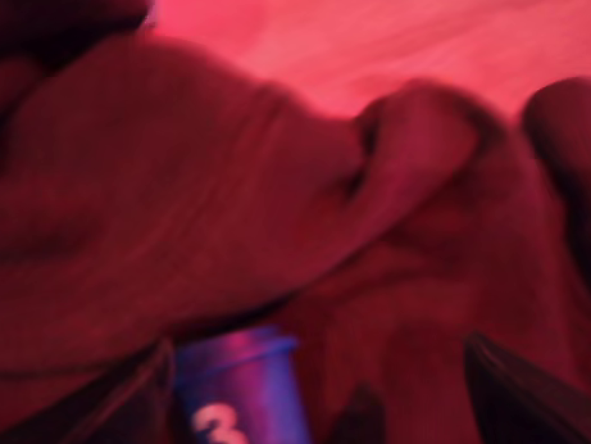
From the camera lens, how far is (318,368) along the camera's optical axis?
0.169 m

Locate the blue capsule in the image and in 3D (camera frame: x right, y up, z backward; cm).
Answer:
(242,439), at (-1.2, -5.1, -13.6)

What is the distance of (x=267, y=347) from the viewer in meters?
0.141

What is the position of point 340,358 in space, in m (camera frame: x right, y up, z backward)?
(0.013, -0.041, -0.172)

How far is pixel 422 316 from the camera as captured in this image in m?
0.180

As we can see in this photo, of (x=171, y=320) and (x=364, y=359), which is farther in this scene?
(x=364, y=359)

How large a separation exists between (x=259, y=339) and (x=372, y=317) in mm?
49

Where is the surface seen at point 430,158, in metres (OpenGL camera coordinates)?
(0.046, 0.022, -0.196)

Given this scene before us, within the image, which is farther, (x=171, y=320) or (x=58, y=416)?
(x=171, y=320)

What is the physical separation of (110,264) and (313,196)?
0.058 m

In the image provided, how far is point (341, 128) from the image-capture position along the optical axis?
0.167 meters

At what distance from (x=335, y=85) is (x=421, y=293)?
10.0 cm

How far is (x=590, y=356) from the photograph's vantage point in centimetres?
18.8

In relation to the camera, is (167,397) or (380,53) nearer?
(167,397)

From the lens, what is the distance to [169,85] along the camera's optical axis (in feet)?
0.514

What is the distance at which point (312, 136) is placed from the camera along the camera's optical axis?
0.518 ft

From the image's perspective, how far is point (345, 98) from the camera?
0.238 metres

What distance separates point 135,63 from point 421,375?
4.75 inches
